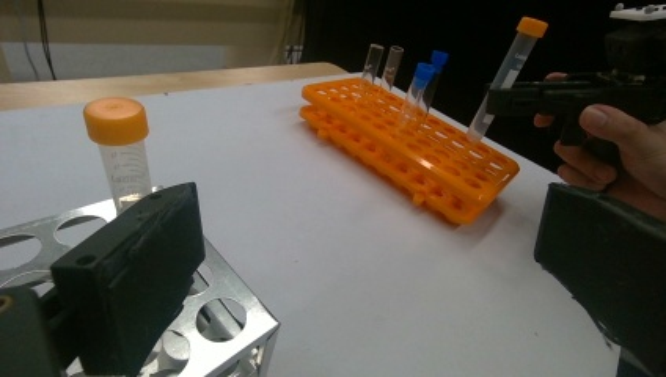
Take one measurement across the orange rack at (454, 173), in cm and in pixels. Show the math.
True span ≈ 23.8 cm
Opposite edges: (303, 91), (493, 198)
Apparent span = √((493 - 303)² + (198 - 91)²) = 218 px
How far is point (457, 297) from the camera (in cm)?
26.9
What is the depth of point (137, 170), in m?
0.141
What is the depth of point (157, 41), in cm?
146.5
